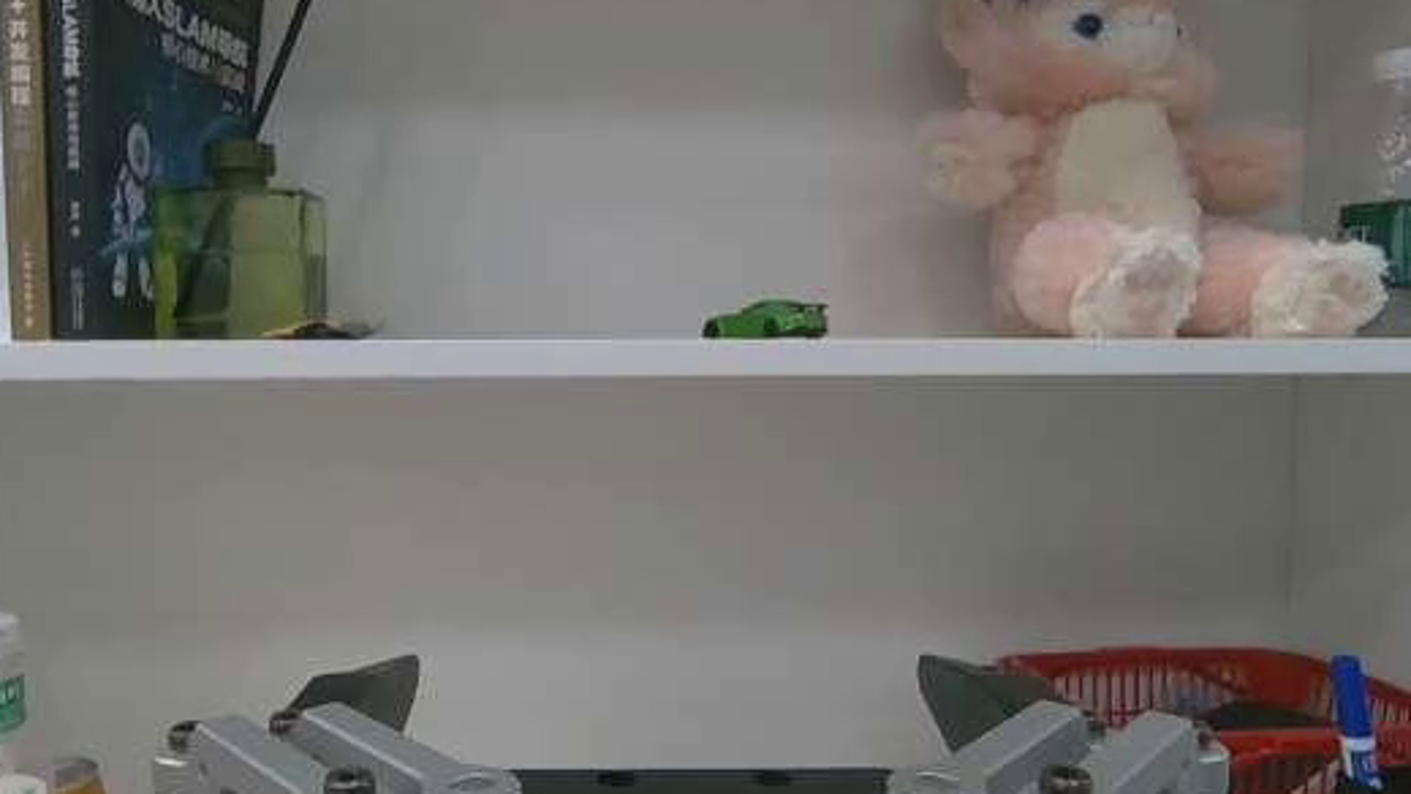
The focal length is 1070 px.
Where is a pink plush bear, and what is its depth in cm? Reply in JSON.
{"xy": [1080, 150], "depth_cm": 67.0}
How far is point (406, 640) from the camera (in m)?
0.769
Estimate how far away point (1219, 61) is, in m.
0.784
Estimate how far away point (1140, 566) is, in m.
0.811
